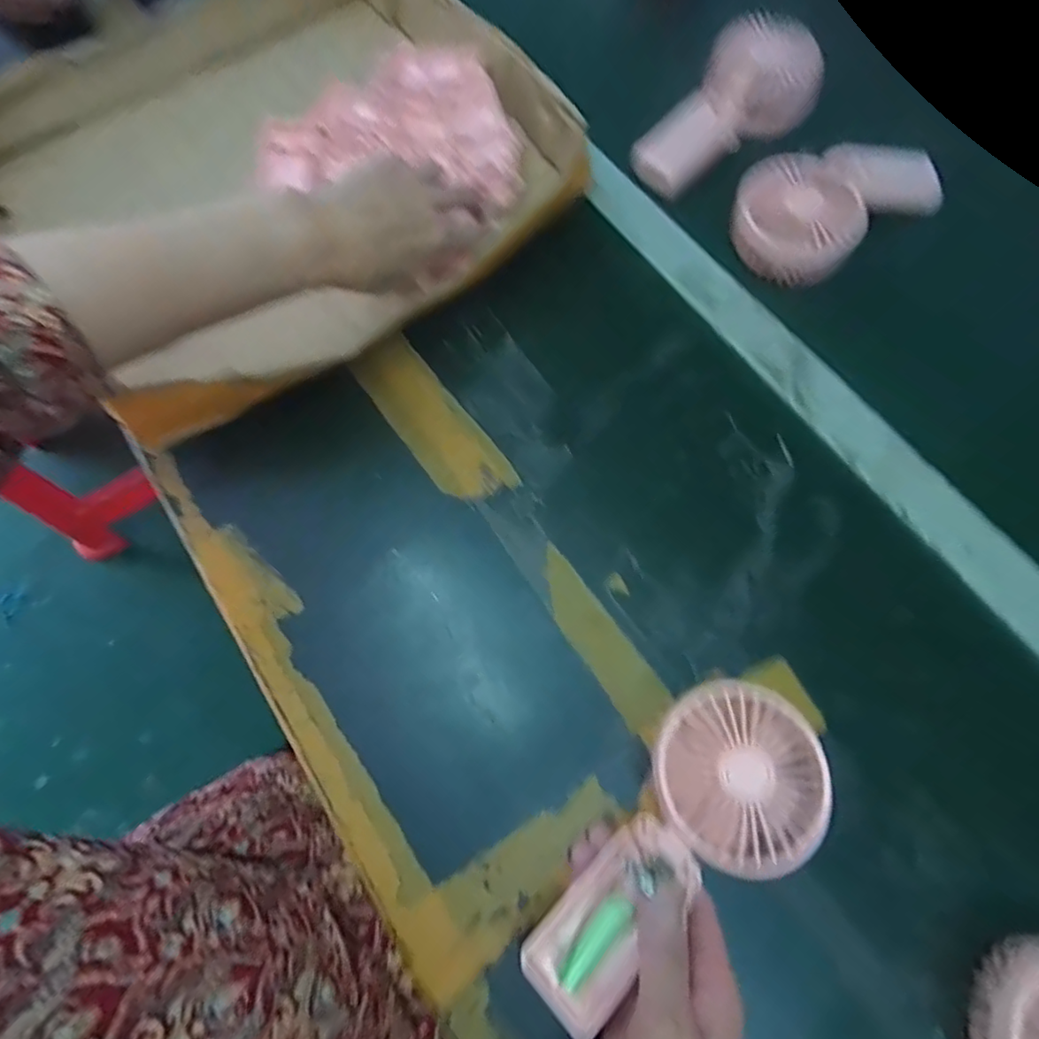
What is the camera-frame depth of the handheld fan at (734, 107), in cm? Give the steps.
Opposite edges: (802, 24), (667, 200)
Physical size across the line of sight ≈ 18.6 cm
Size in pixels = √((802 - 667)² + (200 - 24)²) = 222 px
Focal length ≈ 600 px
Depth = focal length × physical size / size in pixels = 600 × 18.6 / 222 = 50.3 cm
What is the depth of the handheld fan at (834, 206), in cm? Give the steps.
Opposite edges: (742, 260), (925, 152)
Physical size across the line of sight ≈ 16.1 cm
Size in pixels = √((925 - 742)² + (260 - 152)²) = 212 px
Depth = focal length × physical size / size in pixels = 600 × 16.1 / 212 = 45.6 cm
